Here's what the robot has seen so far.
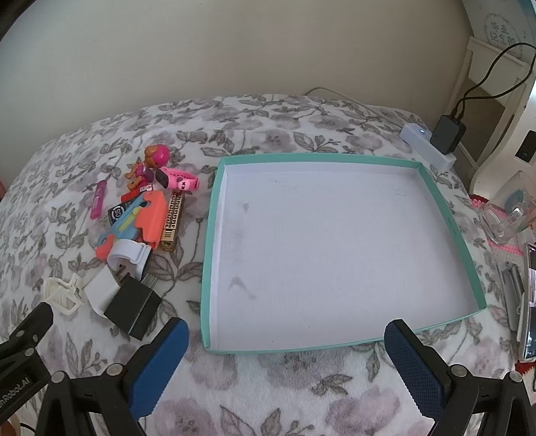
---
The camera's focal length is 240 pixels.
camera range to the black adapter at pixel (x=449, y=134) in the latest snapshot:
30 centimeters
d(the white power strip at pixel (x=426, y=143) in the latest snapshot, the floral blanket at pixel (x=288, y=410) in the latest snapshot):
45 centimeters
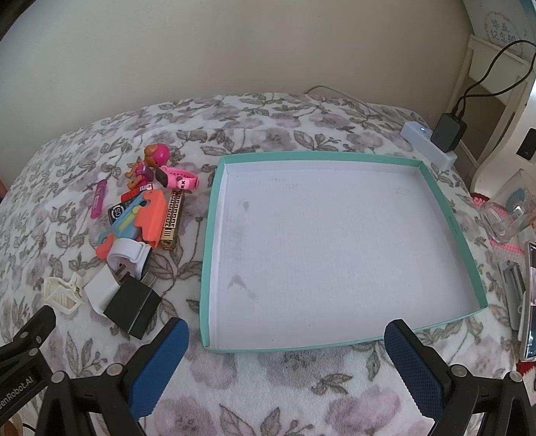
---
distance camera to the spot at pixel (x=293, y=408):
15 centimeters
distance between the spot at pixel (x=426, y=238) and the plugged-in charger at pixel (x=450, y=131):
21 centimeters
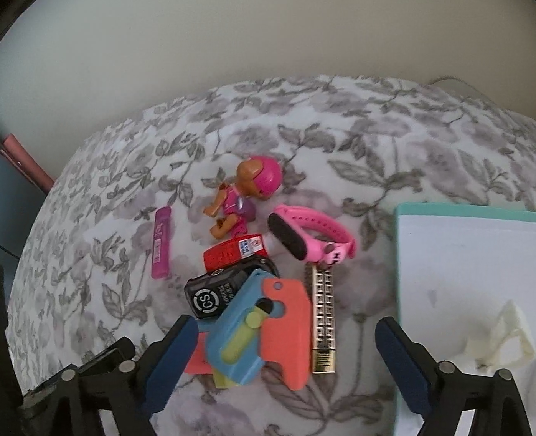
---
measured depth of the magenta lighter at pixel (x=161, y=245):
22 centimeters
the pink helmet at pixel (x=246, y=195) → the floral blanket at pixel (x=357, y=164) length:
11 centimeters
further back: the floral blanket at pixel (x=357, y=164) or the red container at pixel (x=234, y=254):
the floral blanket
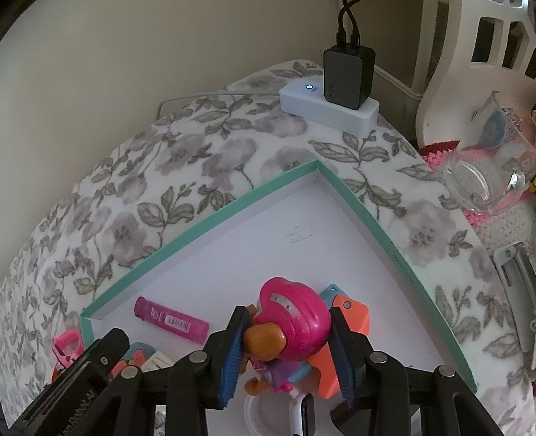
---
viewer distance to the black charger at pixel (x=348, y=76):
19 centimeters
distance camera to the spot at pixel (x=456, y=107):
19 centimeters
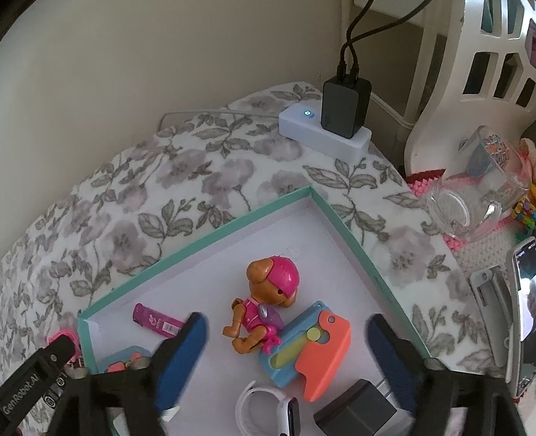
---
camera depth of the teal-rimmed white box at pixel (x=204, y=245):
21 centimeters
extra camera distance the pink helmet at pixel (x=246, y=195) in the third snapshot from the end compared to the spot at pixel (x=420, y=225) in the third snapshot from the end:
5 centimeters
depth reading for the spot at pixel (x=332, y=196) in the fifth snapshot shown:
25 centimeters
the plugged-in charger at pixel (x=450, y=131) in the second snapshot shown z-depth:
29 centimeters
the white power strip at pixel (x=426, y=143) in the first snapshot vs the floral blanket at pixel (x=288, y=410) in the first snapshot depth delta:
20 centimeters
